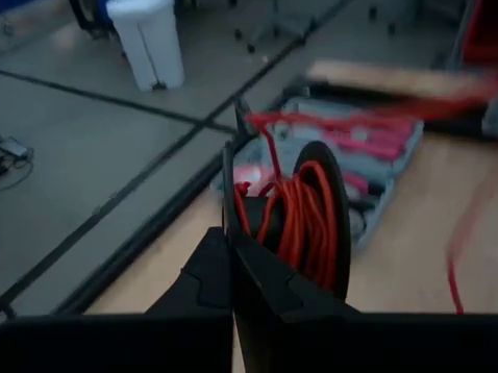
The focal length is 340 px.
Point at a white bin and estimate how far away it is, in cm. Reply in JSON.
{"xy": [141, 15], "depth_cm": 214.3}
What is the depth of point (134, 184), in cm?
177.8
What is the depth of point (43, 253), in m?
1.55
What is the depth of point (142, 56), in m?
2.40
